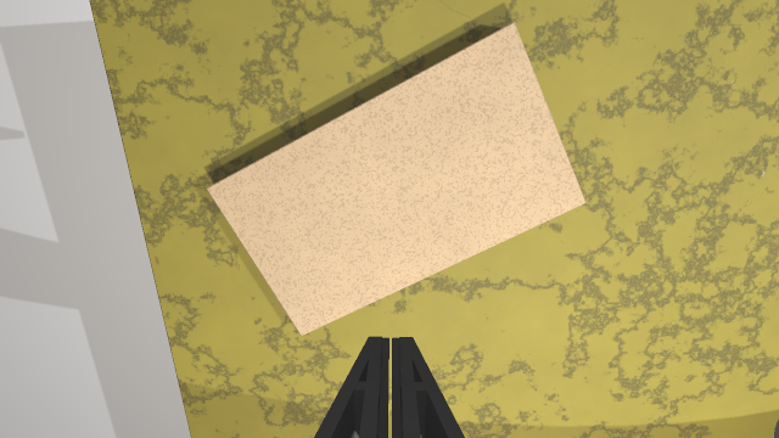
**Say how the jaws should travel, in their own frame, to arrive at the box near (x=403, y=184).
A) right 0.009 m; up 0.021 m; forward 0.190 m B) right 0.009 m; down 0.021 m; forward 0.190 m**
A

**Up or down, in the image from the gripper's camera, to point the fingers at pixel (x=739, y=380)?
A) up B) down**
B

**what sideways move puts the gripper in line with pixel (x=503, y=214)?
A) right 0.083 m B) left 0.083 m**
A

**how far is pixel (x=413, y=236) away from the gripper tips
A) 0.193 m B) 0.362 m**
A

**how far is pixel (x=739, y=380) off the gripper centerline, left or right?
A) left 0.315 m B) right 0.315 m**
B

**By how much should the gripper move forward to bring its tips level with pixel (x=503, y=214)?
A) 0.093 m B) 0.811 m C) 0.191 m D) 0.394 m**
C

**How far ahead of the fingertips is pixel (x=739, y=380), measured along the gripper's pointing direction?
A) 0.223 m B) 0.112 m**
A

